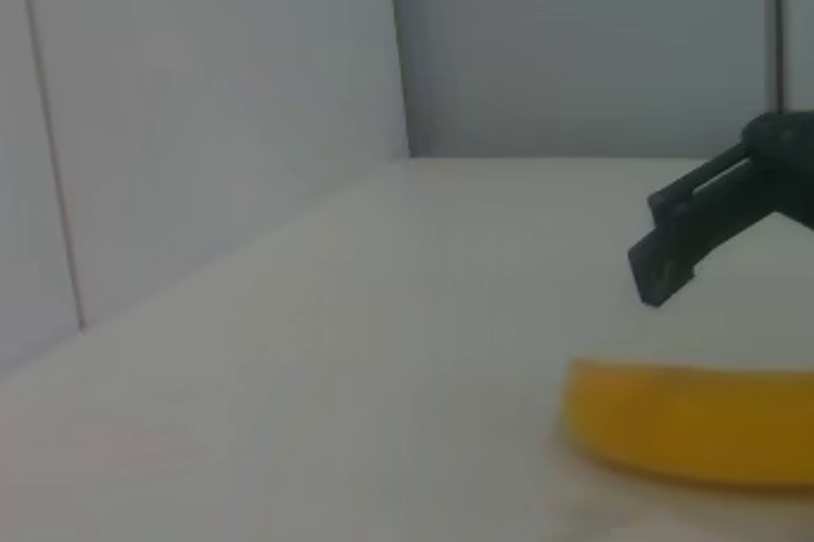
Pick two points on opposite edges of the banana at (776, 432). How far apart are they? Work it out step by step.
Real size ≈ 3.9 cm
Endpoints: (776, 491), (778, 371)
Apparent size = √((778 - 776)² + (491 - 371)²) = 120 px
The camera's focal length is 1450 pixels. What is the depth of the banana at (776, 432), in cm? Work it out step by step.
Distance from the camera = focal length × real size / apparent size = 1450 × 3.9 / 120 = 47.1 cm
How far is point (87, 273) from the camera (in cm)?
72.7
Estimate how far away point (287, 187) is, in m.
0.879
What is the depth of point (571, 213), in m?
0.821
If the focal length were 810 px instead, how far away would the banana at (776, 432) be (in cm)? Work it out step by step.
Distance from the camera = focal length × real size / apparent size = 810 × 3.9 / 120 = 26.3 cm
